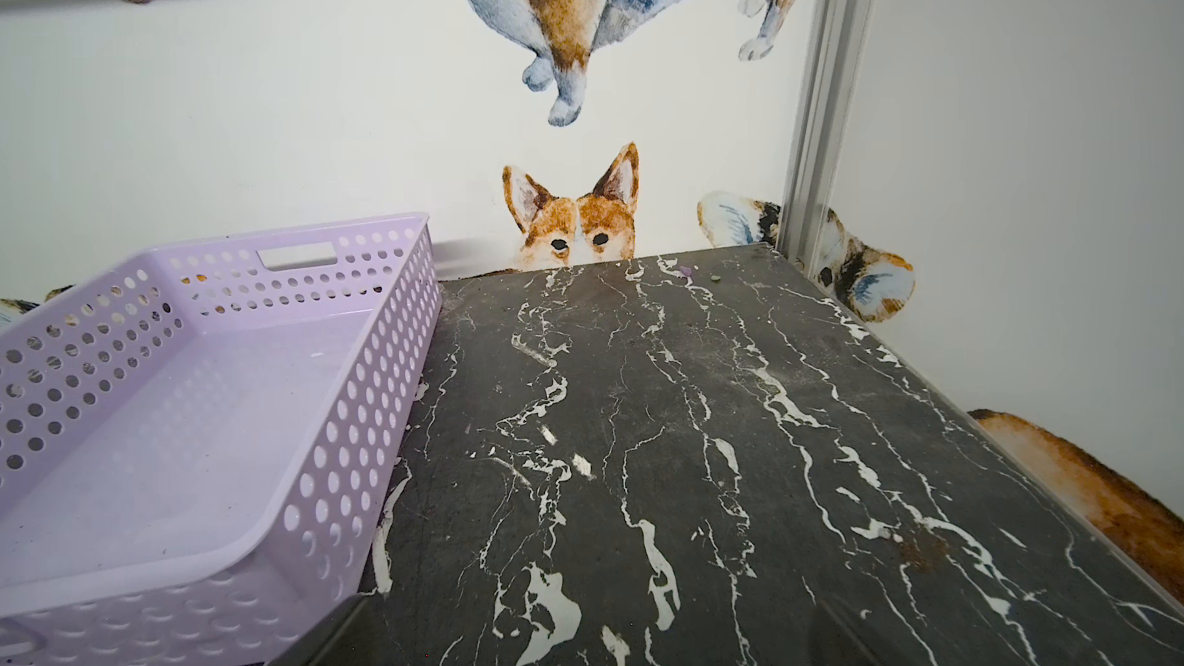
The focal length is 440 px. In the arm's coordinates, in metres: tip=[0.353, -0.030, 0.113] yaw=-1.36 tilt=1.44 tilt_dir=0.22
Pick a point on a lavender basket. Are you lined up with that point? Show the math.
Lavender basket: pixel (203, 391)
Spot straight below the gripper: below the image
Offset right in the image ≈ -0.324 m
Offset up in the image ≈ 0.229 m
Image right, in the arm's axes = (cos(yaw), sin(yaw)) = (cos(-1.36), sin(-1.36)) = (0.209, -0.978)
Image up, in the arm's axes = (-sin(yaw), cos(yaw)) = (0.978, 0.209)
Move = offset right × image right + offset up × image up = -0.324 × (0.209, -0.978) + 0.229 × (0.978, 0.209) = (0.156, 0.365) m
Goal = tip + move = (0.353, -0.030) + (0.156, 0.365) = (0.509, 0.335) m
Distance to move = √(0.156² + 0.365²) = 0.397 m
Lined up (within 0.02 m)? 0.397 ≥ 0.02, so no
